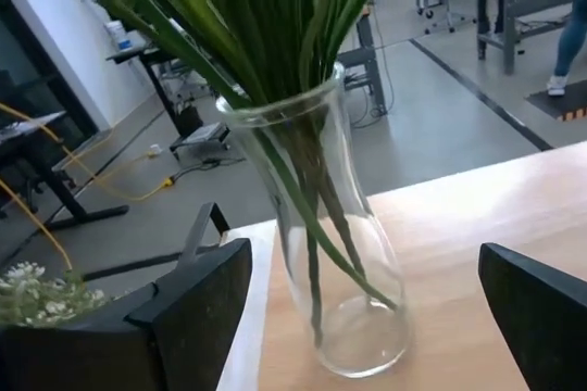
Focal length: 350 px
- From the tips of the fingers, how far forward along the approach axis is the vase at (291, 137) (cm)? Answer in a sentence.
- Looking down the gripper's axis, the fingertips are behind the vase at (291, 137) by 1.3 centimetres.
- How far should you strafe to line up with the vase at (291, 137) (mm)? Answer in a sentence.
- The lateral offset of the vase at (291, 137) from the gripper fingertips is 25 millimetres to the left.
